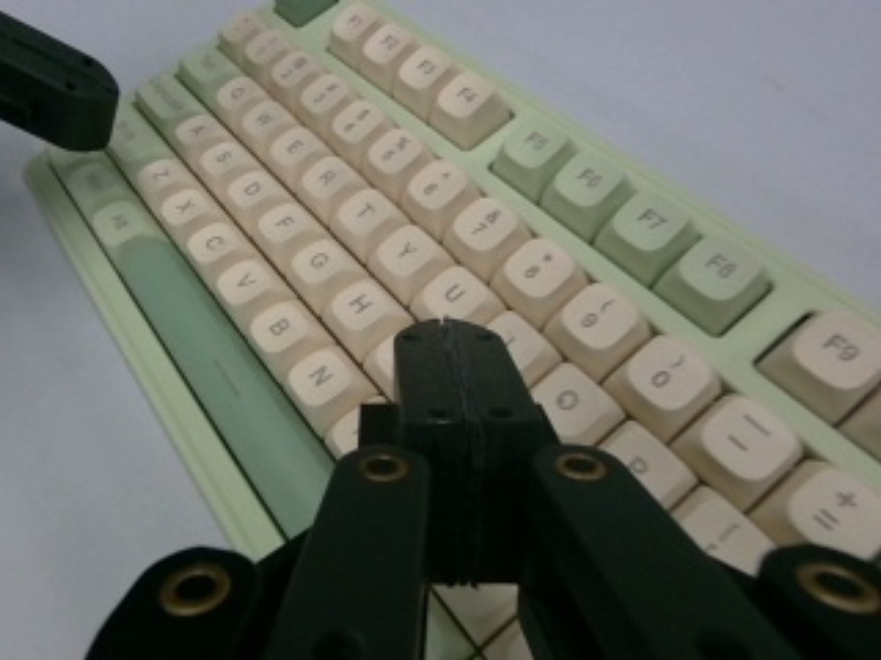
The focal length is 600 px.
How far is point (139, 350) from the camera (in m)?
0.165
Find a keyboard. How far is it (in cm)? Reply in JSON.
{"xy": [337, 193], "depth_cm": 17.3}
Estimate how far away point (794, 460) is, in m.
0.117
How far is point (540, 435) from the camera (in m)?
0.075
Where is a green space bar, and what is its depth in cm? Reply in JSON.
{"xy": [271, 441], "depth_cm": 13.9}
